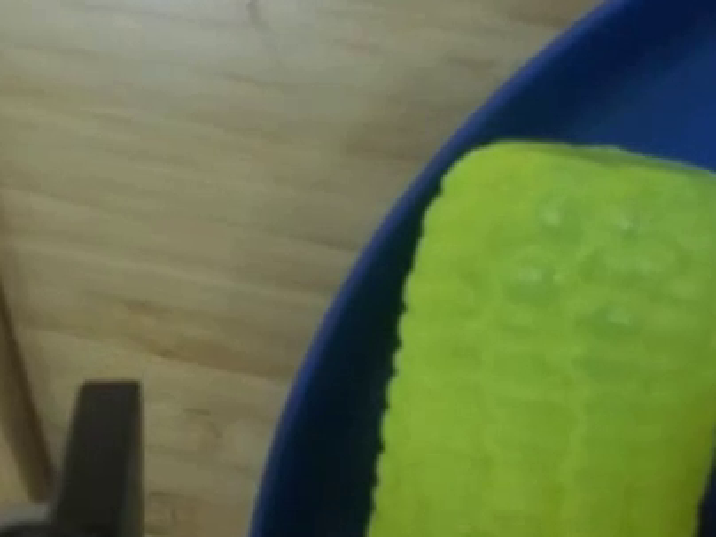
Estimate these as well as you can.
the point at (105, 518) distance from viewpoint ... 4.9 inches
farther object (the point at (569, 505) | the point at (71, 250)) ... The point at (71, 250)
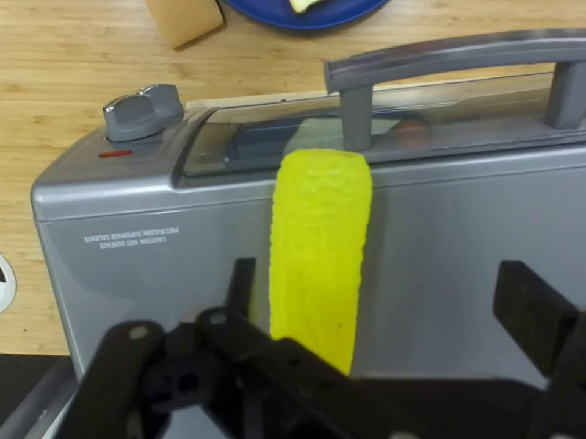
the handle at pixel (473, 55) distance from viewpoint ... 7.5 inches
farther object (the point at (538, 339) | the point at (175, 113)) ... The point at (175, 113)
